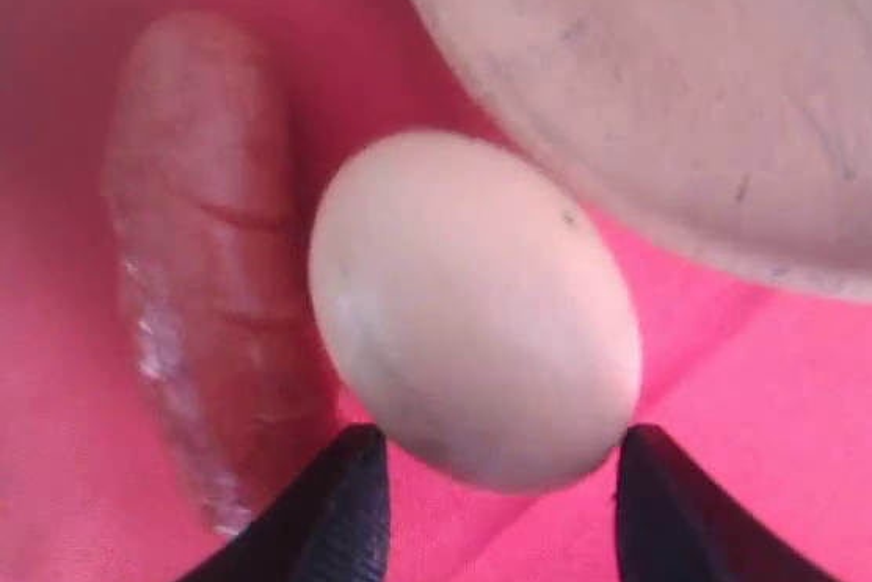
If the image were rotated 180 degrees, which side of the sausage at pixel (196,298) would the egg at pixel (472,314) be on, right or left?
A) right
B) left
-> B
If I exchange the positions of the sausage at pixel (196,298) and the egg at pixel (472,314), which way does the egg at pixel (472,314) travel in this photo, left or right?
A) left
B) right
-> A
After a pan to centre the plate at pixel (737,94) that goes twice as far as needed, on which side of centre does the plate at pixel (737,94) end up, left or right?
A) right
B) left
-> B
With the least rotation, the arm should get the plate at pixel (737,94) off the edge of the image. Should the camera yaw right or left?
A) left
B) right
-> A
